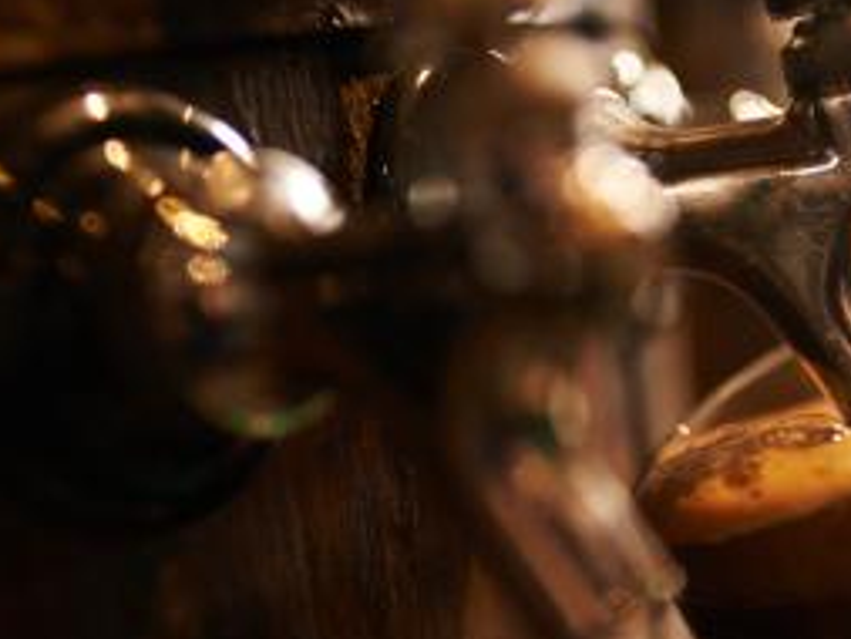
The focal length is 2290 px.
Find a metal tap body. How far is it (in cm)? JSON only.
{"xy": [819, 146], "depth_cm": 35.2}
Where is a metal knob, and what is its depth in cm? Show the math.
Position in the image: (122, 304)
Endpoints: (92, 512), (153, 92)
Span in pixels = sqrt((153 - 92)^2 + (512 - 92)^2) = 424 px
True span ≈ 5.5 cm
Depth = focal length * true span / span in pixels = 2290 * 5.5 / 424 = 29.7 cm
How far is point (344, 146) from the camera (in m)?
0.353
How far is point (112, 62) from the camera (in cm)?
30.8
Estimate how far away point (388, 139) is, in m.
0.355
